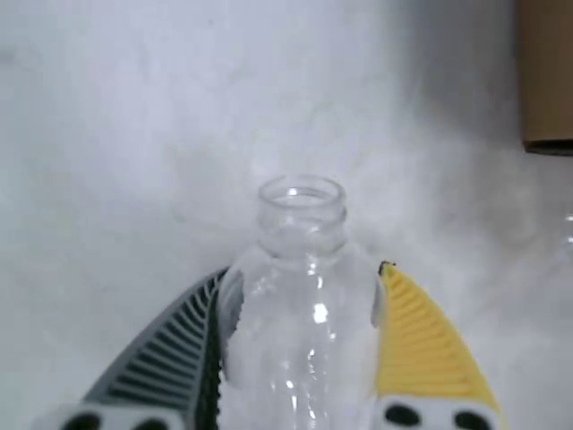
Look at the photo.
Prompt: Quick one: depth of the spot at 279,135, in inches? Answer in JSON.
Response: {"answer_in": 5.4}

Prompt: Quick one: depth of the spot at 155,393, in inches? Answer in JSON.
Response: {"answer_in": 3.8}

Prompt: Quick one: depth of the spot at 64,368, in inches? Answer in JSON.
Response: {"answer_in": 6.1}

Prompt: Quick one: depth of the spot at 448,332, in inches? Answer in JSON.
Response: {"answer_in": 4.6}

